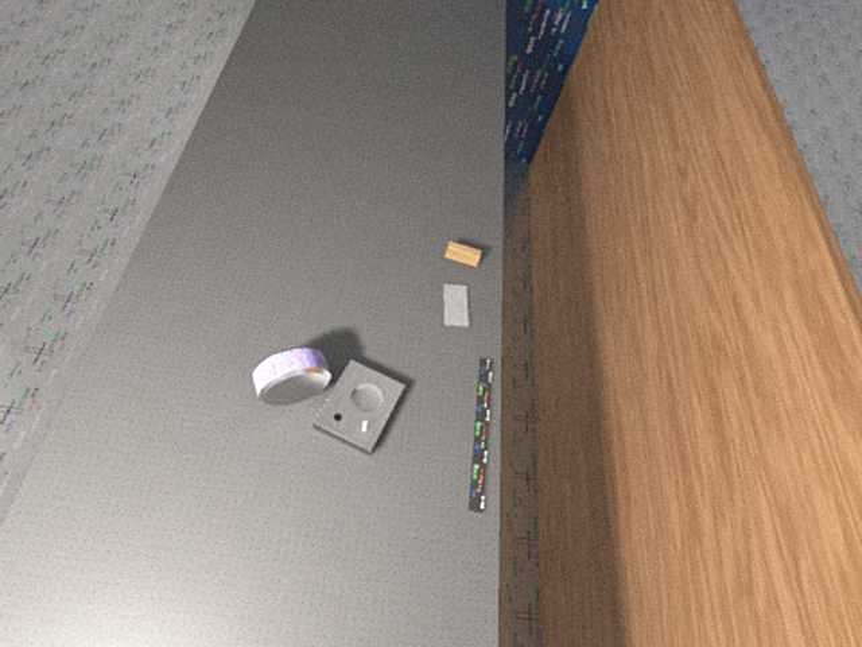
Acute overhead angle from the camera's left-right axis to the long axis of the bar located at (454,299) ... 89°
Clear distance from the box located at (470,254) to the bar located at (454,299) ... 0.043 metres
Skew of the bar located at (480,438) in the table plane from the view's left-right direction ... 83°
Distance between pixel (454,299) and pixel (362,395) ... 0.202 metres
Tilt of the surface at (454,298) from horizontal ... 0°
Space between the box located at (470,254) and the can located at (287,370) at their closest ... 0.264 metres
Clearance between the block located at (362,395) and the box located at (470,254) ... 0.232 metres
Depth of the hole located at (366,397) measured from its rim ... 0.013 metres
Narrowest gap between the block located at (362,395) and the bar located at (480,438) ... 0.097 metres
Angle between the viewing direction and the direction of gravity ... 32°
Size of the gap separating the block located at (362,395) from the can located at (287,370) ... 0.009 metres
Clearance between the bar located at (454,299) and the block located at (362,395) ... 0.120 metres
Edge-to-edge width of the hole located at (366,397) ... 0.039 metres
